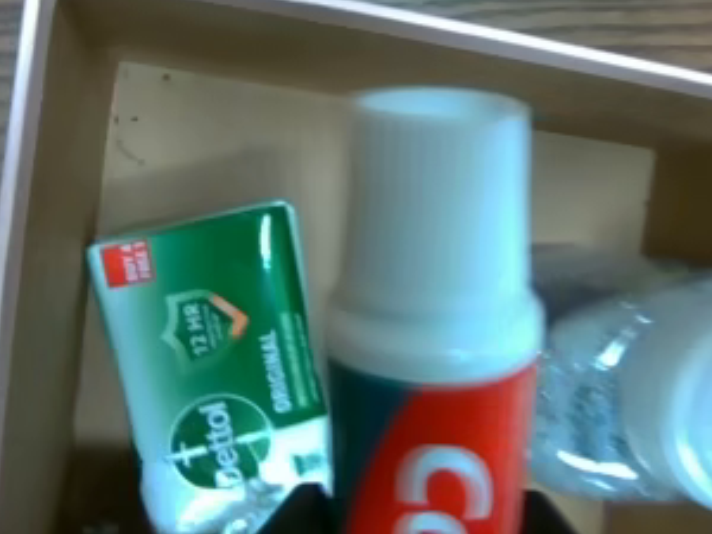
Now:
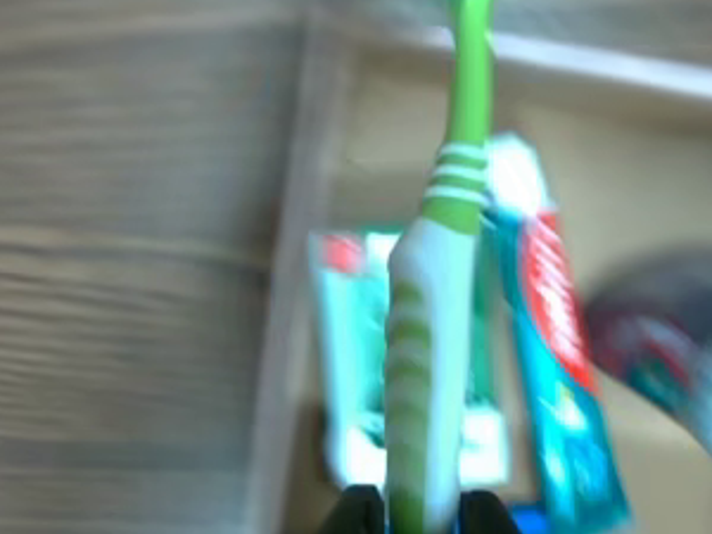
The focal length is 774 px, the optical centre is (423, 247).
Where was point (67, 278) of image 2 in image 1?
out of view
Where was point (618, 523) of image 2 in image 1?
out of view
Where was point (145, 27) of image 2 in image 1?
out of view
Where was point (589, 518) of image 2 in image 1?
out of view
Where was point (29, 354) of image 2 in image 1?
out of view
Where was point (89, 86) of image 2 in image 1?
out of view
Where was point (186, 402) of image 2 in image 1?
out of view
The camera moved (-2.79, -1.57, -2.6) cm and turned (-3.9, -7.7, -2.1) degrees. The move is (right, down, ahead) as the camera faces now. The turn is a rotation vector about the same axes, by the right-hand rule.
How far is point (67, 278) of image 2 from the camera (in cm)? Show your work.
Same point in image 1: out of view, so can't triangulate
Estimated depth ≈ 25.8 cm
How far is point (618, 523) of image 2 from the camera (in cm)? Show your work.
Same point in image 1: out of view, so can't triangulate
Estimated depth ≈ 27.9 cm
